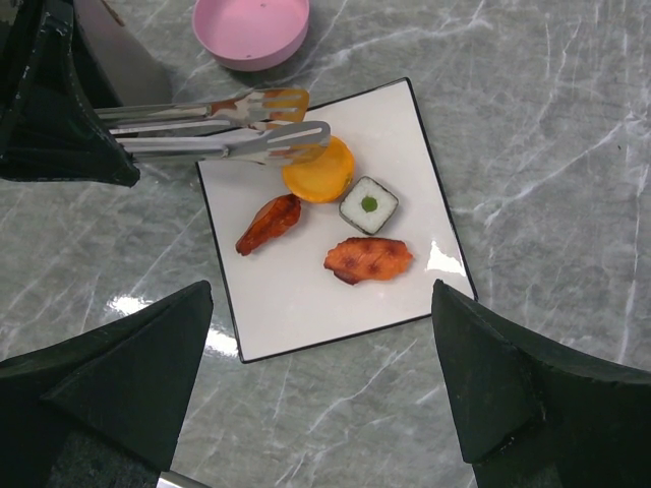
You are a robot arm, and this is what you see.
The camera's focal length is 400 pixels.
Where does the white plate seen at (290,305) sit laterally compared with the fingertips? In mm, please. Estimate: 34 mm to the left.
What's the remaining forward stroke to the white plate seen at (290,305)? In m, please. Something like 0.106 m.
